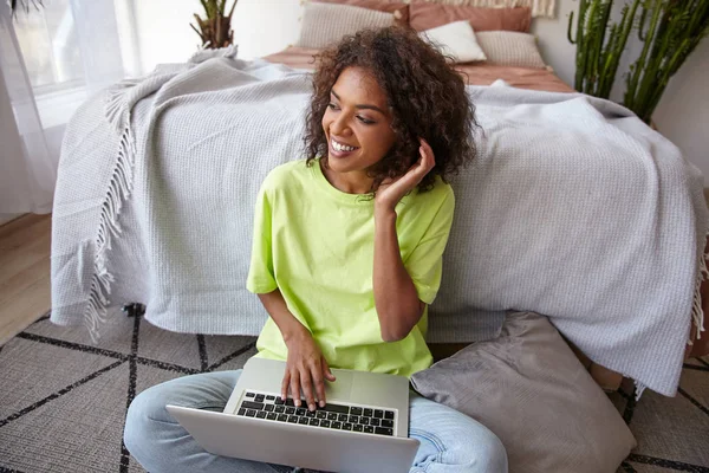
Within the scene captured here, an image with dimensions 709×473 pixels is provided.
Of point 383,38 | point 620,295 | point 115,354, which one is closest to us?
point 383,38

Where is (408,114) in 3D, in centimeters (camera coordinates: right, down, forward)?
(9, -20, 81)

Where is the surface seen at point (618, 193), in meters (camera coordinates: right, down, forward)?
(0.56, -0.09, 1.07)

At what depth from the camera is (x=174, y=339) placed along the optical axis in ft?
4.69

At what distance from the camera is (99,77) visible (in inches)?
96.6

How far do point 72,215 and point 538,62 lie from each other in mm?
2308

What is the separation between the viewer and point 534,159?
109 cm

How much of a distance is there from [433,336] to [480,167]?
43cm

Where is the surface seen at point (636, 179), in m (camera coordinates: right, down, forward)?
(0.59, -0.12, 1.07)

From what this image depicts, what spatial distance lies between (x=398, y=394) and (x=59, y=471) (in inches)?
28.1

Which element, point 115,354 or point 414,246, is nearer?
point 414,246

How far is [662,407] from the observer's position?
128 cm

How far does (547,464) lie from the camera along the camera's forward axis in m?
0.95

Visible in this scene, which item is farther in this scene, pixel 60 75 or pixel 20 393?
pixel 60 75

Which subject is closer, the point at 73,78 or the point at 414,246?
the point at 414,246

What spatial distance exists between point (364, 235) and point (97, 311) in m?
0.82

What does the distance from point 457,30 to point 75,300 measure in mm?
2086

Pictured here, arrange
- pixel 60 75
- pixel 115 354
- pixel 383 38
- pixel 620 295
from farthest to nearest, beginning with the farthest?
pixel 60 75 > pixel 115 354 > pixel 620 295 > pixel 383 38

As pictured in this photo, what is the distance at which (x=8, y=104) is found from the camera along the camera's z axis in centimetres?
176

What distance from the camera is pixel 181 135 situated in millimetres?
1156

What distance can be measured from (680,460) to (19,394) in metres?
1.53

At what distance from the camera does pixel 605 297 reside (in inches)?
43.4

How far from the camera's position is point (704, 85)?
283cm
